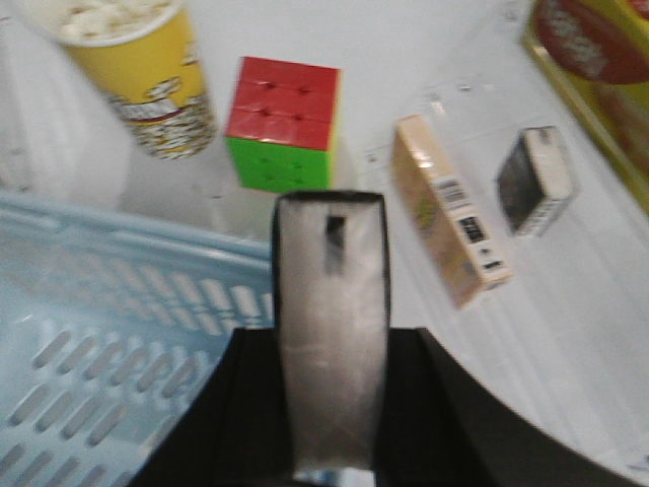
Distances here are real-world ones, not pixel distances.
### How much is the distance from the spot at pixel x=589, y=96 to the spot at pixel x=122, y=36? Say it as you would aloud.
Thirty-one centimetres

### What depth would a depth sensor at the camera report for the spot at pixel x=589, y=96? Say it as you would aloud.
Thirty-three centimetres

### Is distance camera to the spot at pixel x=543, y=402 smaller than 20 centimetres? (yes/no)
No

